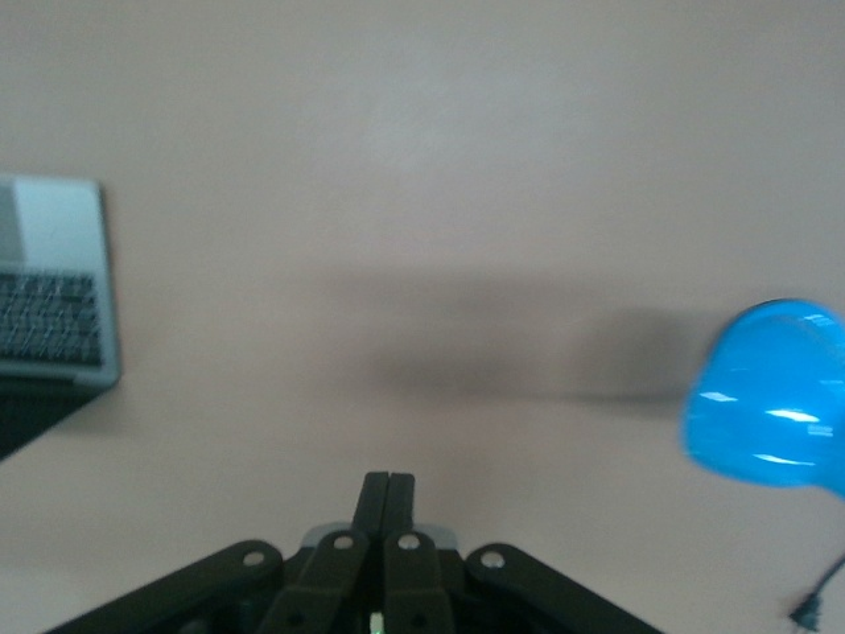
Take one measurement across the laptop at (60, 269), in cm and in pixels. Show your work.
Physical span ≈ 23.6 cm
Edge pixels: (60, 178), (60, 420)
Span in pixels = 420 − 178 = 242 px
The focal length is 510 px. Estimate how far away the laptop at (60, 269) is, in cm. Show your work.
Depth = focal length × physical span ÷ span in pixels = 510 × 23.6 ÷ 242 = 49.7 cm
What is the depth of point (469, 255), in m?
0.509
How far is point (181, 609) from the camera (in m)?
0.093
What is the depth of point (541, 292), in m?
0.516
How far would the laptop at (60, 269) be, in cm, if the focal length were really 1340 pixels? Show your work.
Depth = focal length × physical span ÷ span in pixels = 1340 × 23.6 ÷ 242 = 130.7 cm
